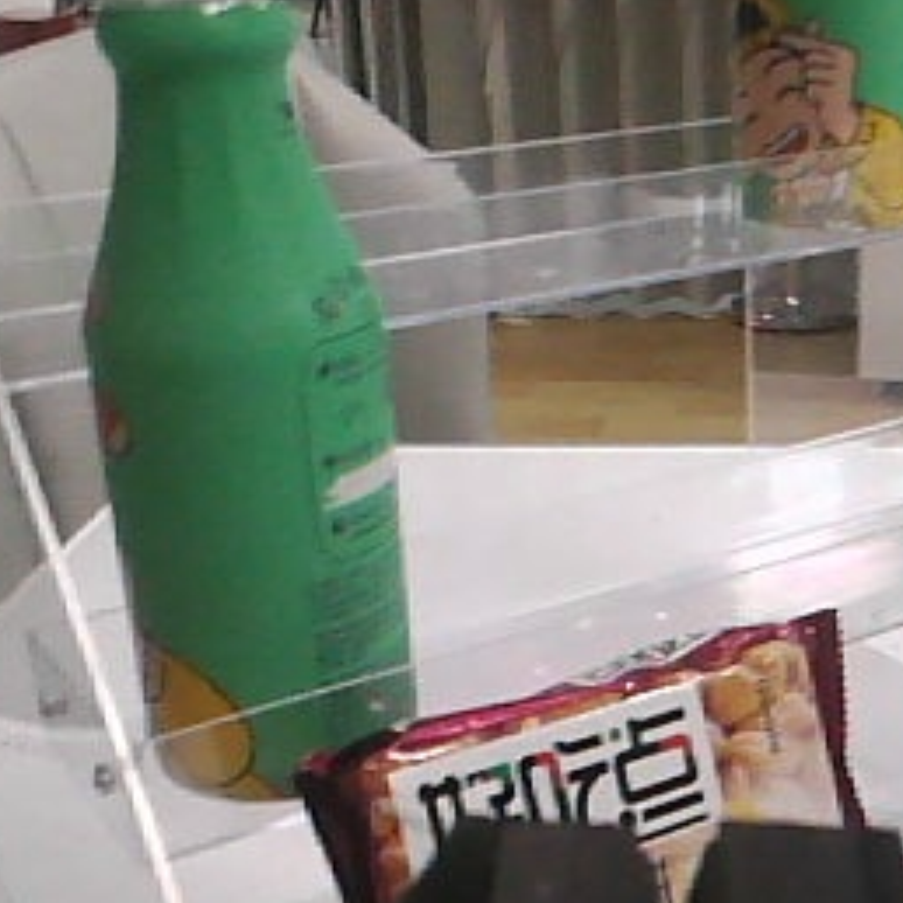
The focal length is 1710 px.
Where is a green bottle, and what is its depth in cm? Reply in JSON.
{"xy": [236, 337], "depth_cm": 36.3}
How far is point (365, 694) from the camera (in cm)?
39.8
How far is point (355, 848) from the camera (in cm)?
36.8
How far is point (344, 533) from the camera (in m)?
0.387
